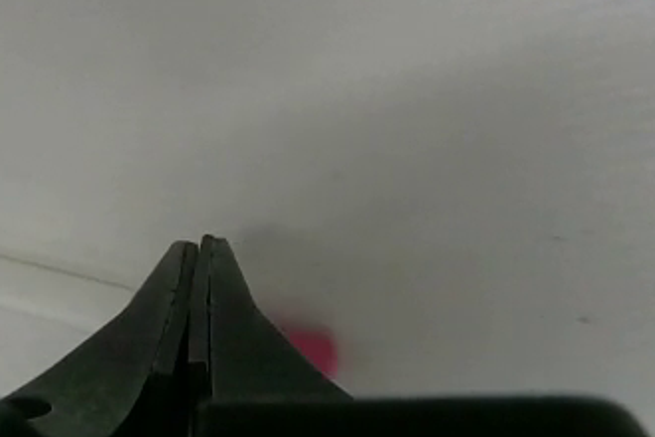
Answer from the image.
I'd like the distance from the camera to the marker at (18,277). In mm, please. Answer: 215 mm
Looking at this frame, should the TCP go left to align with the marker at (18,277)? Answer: Yes
